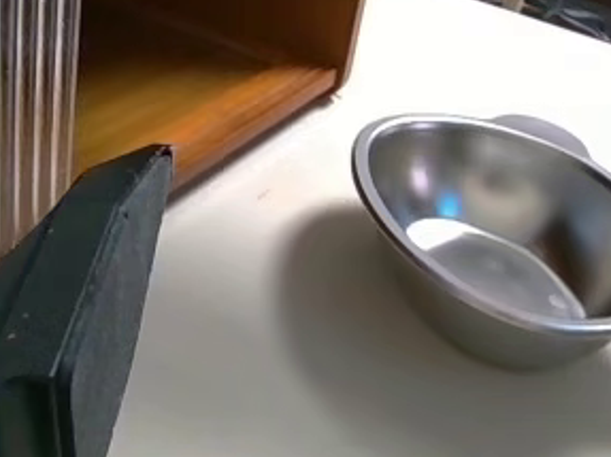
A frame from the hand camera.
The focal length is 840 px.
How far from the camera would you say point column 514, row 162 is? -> Its depth is about 372 millimetres.
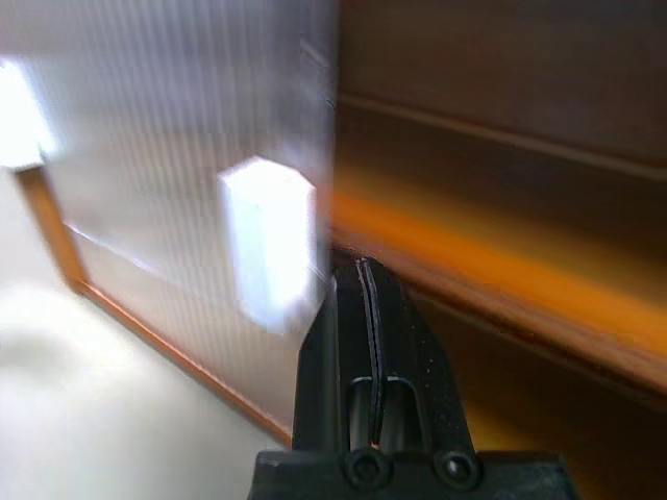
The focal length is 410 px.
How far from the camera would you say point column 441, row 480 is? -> Its depth is about 60 millimetres.
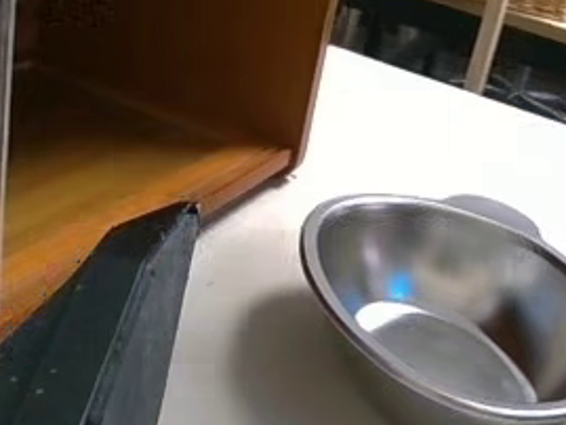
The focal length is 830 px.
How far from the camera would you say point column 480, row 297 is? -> Its depth is about 361 millimetres.
